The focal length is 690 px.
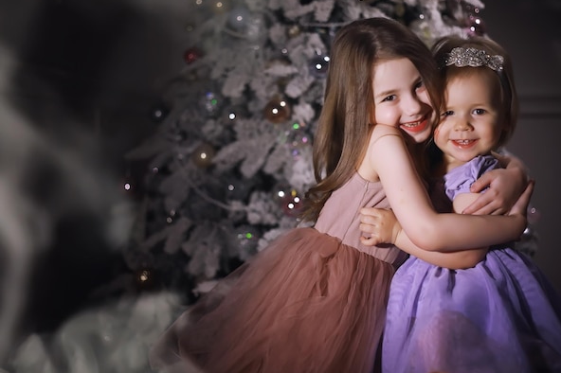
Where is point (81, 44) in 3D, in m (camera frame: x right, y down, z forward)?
(-0.79, -0.56, 2.71)

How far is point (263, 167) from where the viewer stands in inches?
96.7

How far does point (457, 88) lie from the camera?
4.75ft

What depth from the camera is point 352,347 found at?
1321 millimetres

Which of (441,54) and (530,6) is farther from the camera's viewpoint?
(530,6)

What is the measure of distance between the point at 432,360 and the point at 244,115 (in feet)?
4.90

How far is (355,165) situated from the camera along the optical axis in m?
1.45

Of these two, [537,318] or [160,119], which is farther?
[160,119]

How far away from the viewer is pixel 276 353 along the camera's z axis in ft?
4.29

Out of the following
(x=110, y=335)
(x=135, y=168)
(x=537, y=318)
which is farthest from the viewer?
(x=135, y=168)

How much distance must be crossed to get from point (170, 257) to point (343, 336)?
4.72 feet

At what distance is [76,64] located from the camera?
2.68 meters

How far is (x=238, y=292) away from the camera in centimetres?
147

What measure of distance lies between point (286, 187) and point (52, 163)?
824 millimetres

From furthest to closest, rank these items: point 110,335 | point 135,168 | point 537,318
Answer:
point 135,168
point 110,335
point 537,318

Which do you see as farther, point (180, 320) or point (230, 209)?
point (230, 209)

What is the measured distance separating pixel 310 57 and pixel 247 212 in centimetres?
60

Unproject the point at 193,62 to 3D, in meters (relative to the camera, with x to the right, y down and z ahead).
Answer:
(-0.32, -0.46, 2.55)

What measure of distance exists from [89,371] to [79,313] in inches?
19.7

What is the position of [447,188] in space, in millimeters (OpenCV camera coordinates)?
(355, 5, 1456)

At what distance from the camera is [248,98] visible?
8.46 ft

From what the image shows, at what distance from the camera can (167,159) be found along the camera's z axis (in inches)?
103

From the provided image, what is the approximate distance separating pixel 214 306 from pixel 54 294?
46.3 inches
